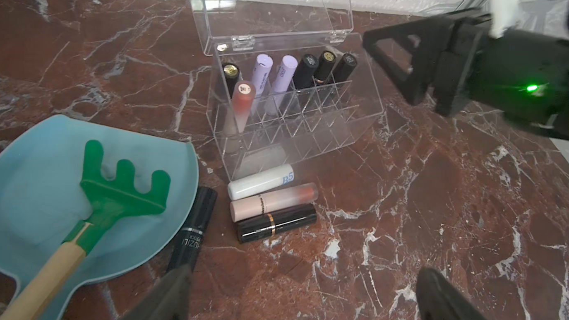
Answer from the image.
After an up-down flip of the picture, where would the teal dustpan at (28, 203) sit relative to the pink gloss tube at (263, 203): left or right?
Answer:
left
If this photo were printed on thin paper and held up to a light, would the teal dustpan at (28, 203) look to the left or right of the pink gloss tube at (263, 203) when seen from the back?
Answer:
right
